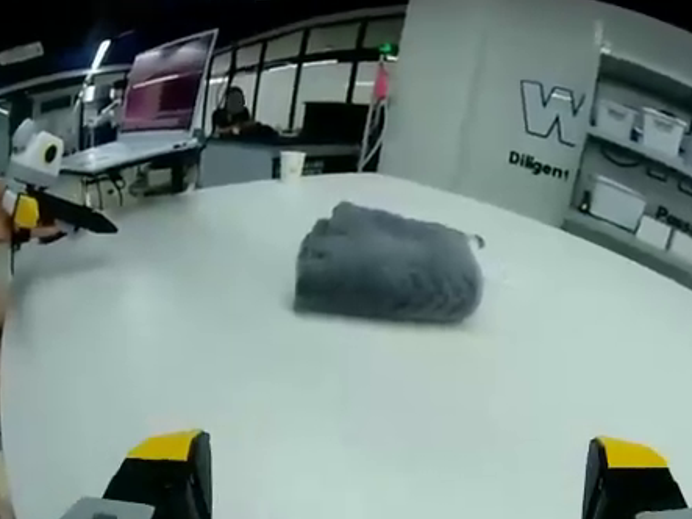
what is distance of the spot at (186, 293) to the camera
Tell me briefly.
Its depth is about 0.33 meters.

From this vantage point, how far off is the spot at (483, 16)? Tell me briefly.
Roughly 2.08 meters from the viewpoint.

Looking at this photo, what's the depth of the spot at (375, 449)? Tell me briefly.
Somewhere near 0.18 meters.

